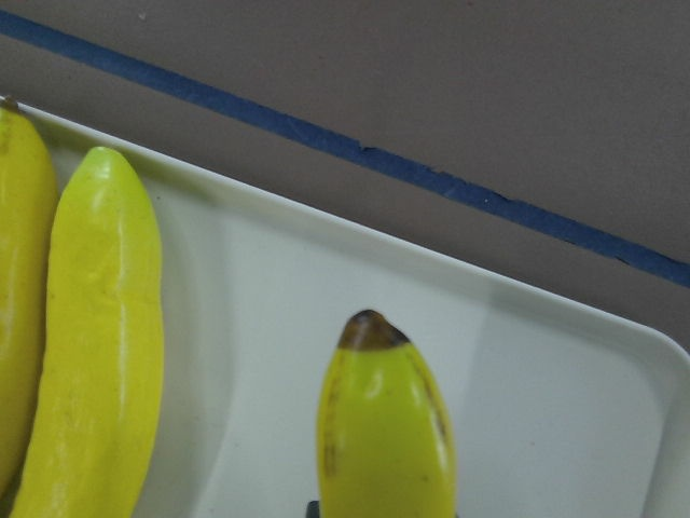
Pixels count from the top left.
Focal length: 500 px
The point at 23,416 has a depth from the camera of 6.7 inches.
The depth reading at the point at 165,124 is 8.3 inches.
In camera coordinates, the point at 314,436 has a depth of 7.8 inches.
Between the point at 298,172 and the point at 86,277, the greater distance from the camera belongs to the point at 298,172.
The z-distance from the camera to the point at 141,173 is 8.1 inches.
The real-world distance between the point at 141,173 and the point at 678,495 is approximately 9.9 inches.
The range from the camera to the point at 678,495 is 7.7 inches.
